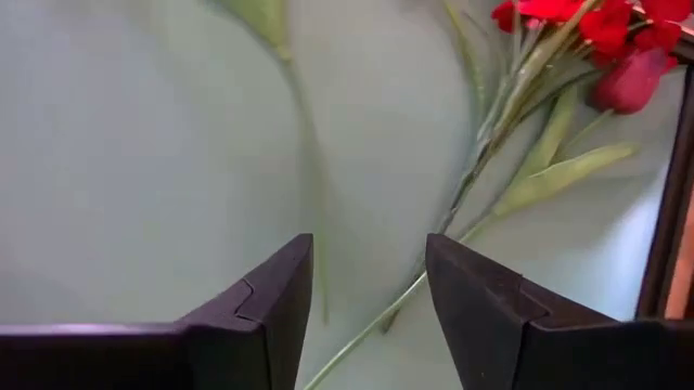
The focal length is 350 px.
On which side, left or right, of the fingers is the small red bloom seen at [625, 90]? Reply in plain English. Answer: Right.
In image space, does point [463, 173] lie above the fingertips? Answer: Yes.
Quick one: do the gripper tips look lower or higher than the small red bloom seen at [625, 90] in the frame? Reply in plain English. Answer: The gripper tips are lower in the frame.
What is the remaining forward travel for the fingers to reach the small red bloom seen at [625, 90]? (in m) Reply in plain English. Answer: Approximately 0.151 metres.
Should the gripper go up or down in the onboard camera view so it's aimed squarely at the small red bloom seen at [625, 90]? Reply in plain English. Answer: Up, as the camera sees it.
